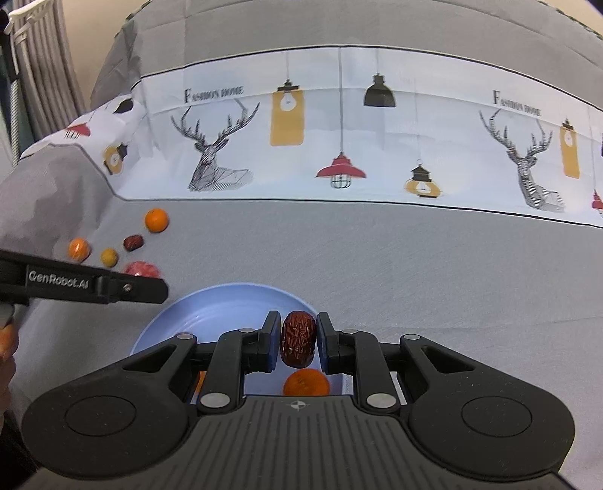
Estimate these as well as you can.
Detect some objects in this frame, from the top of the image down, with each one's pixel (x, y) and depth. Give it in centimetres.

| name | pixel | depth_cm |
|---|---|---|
| orange fruit | [157, 220] | 38.6 |
| orange fruit | [79, 249] | 35.5 |
| small yellow fruit | [109, 257] | 34.1 |
| red round fruit | [137, 268] | 18.9 |
| blue plate | [207, 314] | 27.9 |
| orange fruit | [307, 382] | 20.2 |

